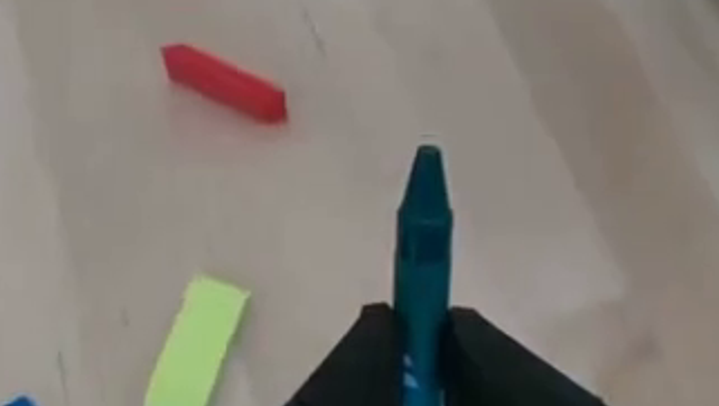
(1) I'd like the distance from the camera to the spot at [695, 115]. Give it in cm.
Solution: 29.4
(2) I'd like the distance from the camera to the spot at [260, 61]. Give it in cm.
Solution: 29.1
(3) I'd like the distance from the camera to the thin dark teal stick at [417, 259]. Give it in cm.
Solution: 10.3
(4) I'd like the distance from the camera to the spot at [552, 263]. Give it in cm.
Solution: 26.7
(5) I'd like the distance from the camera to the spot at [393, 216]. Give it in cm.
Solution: 27.0
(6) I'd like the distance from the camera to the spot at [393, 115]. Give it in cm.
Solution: 28.6
